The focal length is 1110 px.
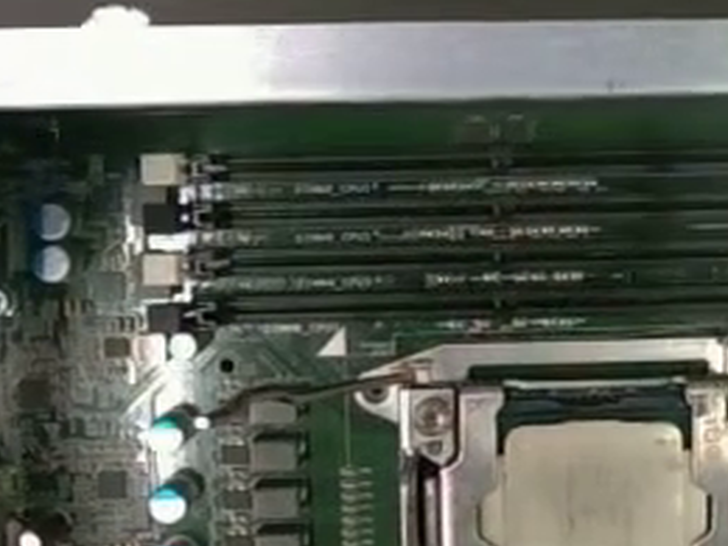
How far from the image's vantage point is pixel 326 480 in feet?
0.833

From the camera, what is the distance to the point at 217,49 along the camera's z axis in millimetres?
95

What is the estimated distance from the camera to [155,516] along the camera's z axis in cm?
24.9

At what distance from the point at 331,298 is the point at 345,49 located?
15.6cm

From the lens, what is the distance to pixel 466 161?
0.243 m

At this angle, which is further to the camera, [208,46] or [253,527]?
[253,527]

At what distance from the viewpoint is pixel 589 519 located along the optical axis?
24.2 centimetres

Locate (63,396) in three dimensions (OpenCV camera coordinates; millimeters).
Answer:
(-66, 27, 257)

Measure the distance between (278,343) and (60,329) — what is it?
4.9cm

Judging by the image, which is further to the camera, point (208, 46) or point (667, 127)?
point (667, 127)

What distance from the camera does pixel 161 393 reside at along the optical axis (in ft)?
0.836

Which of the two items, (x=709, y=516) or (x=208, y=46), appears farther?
(x=709, y=516)

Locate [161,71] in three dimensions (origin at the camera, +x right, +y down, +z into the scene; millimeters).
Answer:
(-17, -17, 96)

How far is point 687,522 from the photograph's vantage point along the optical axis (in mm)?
242

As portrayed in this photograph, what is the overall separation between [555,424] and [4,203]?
5.16 inches

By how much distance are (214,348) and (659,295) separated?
0.100 metres

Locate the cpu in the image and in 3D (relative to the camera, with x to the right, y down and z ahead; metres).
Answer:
(597,505), at (0.051, 0.051, 0.241)

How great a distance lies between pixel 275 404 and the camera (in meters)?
0.246
